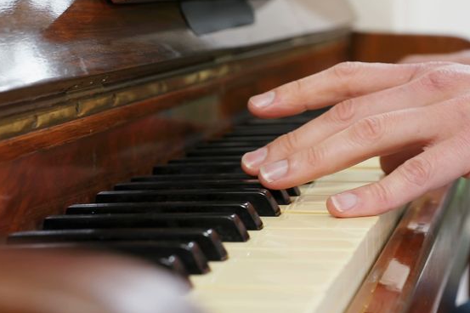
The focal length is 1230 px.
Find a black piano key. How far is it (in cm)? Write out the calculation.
Pixel: (114, 236)
Edge pixels: (9, 236), (220, 241)
Size in pixels = sqrt((220 - 9)^2 + (241 - 236)^2) = 211 px
Actual size ≈ 9.0 cm
Distance from the camera = focal length * actual size / size in pixels = 1230 * 9.0 / 211 = 52.5 cm
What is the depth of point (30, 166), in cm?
56.0
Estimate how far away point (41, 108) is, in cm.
56.0
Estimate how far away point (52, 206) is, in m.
0.575
